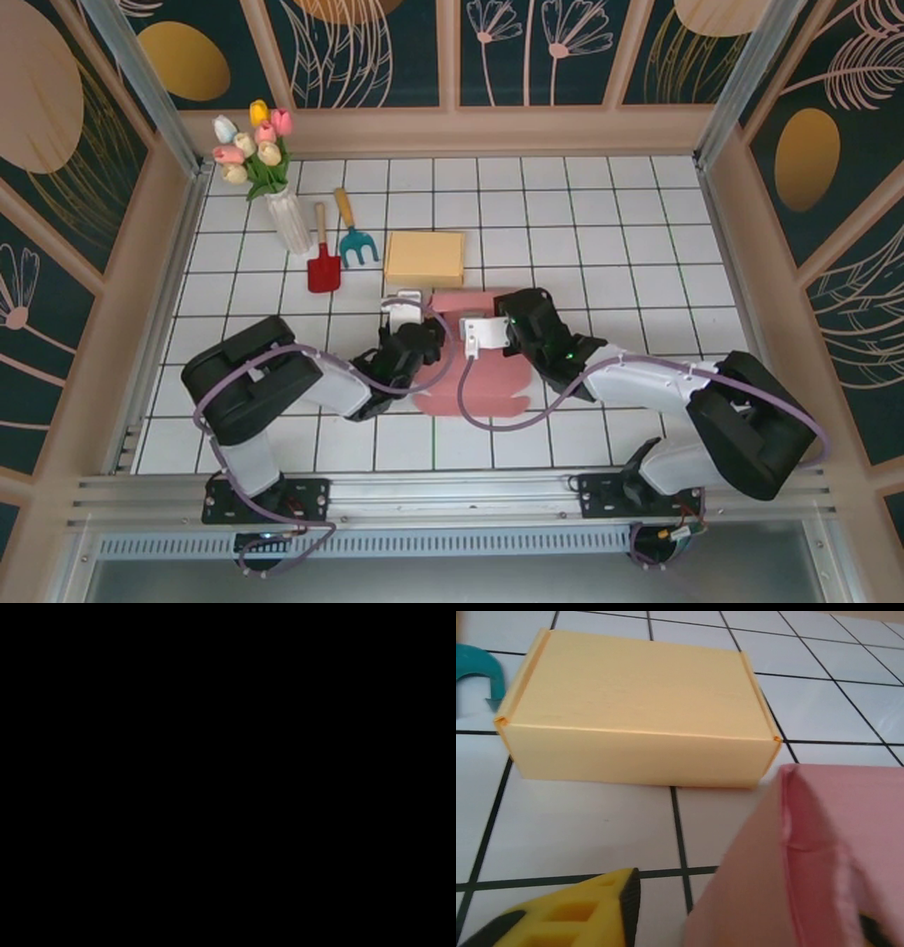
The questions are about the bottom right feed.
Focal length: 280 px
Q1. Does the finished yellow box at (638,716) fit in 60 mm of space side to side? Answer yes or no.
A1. No

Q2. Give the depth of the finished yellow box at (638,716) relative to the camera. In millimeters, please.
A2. 151 mm

